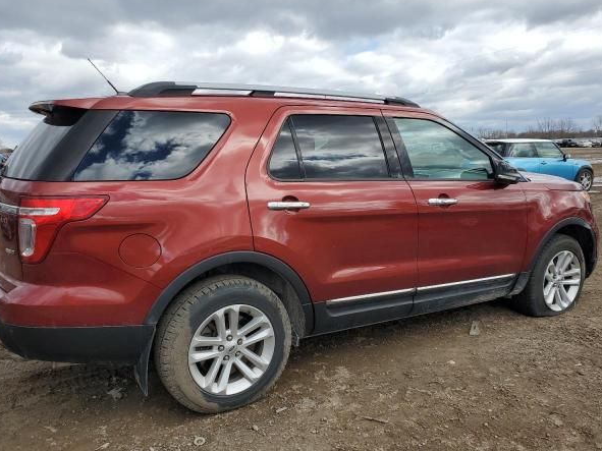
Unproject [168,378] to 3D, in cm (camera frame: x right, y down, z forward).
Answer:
(-70, 81, 269)

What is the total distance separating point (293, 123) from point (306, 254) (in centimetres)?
81

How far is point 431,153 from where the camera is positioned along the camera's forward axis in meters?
3.72

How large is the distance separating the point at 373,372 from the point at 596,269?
152 inches

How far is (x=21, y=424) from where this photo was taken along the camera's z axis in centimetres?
285

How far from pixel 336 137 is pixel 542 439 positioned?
6.74 ft

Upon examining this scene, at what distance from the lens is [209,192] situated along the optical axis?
2740mm

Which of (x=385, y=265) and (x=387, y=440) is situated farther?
(x=385, y=265)

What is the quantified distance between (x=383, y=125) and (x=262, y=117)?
920 mm

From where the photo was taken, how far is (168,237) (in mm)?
2611

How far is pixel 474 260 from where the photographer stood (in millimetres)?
3766

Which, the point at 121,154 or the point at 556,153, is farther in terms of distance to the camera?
the point at 556,153

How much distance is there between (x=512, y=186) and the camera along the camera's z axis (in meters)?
3.97

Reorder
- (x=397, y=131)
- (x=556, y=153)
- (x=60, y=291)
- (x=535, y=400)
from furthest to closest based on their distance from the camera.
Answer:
1. (x=556, y=153)
2. (x=397, y=131)
3. (x=535, y=400)
4. (x=60, y=291)

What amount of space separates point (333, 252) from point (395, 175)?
29.1 inches

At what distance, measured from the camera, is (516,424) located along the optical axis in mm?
2721

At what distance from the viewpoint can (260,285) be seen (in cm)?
291

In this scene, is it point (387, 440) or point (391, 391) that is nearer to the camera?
point (387, 440)

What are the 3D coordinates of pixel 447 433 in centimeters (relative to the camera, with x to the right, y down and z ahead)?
(77, 109, 265)

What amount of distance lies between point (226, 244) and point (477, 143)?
2206 mm

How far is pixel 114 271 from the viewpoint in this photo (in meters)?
2.52

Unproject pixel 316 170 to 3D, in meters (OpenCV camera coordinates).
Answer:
(0.09, -0.34, 3.13)

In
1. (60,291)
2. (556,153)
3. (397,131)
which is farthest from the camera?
(556,153)
